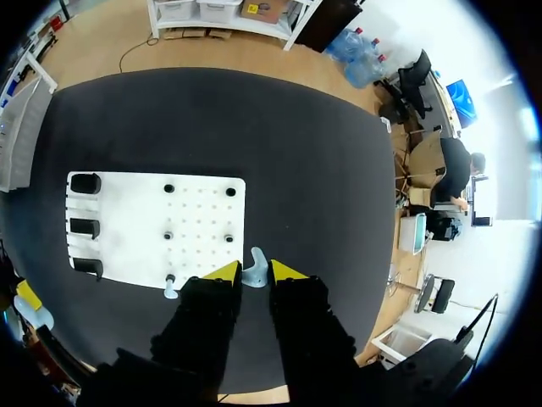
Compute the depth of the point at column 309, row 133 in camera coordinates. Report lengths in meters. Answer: Roughly 0.275 m.
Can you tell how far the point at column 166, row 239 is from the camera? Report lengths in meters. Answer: Roughly 0.198 m.
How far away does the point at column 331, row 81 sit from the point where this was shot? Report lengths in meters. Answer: Roughly 1.252 m.
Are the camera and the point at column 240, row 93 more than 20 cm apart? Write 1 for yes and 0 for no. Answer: 1
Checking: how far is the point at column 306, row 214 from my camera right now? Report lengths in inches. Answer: Roughly 10.5 in.
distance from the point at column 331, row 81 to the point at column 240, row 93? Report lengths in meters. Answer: Roughly 1.480 m.
